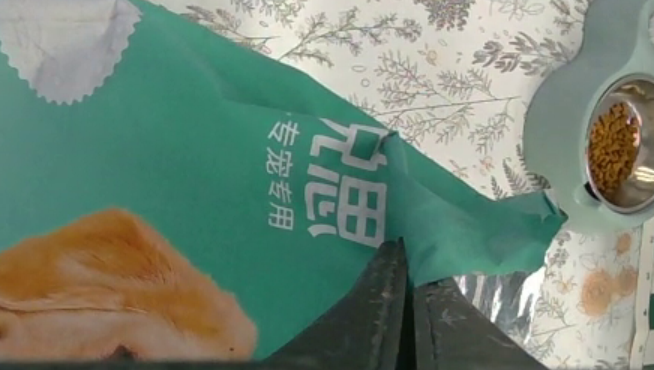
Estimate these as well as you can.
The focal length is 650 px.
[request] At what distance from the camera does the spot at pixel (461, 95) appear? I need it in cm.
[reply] 50.8
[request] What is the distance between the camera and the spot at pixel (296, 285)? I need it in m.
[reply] 0.153
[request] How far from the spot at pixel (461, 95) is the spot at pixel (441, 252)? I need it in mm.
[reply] 403
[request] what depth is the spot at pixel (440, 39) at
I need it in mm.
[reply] 497
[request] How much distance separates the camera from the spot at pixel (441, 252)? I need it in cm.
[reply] 12.4
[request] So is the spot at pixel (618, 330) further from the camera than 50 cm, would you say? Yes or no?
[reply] Yes
